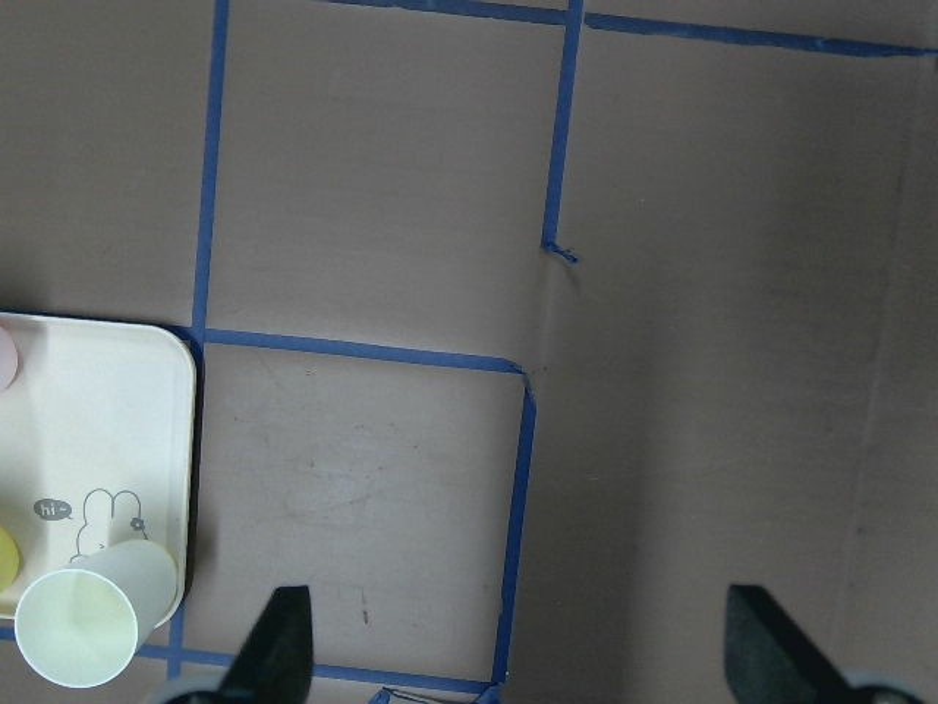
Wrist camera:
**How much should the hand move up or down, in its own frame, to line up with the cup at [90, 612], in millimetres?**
down: 159mm

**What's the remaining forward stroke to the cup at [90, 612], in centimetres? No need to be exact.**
30cm

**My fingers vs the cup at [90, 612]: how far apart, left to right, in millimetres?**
left: 284mm

